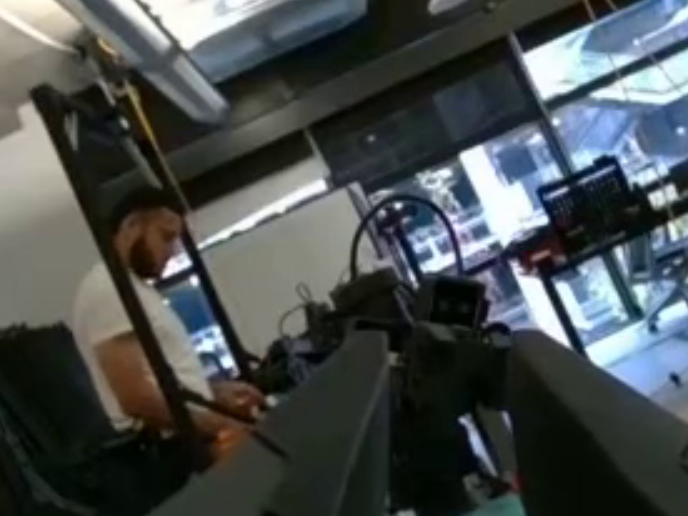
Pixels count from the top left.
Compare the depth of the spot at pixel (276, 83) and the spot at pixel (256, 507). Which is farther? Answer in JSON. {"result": "spot at pixel (276, 83)"}
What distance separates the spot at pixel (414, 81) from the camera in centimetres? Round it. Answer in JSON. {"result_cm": 482}
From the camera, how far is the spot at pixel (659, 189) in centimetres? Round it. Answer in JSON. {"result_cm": 459}
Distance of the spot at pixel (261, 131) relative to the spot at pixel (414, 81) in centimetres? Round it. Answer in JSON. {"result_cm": 95}
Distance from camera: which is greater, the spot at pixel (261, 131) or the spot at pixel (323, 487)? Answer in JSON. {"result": "spot at pixel (261, 131)"}
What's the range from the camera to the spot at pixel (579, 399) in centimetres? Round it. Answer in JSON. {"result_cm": 8}
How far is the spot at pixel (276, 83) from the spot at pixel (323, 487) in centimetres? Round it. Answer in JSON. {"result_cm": 489}
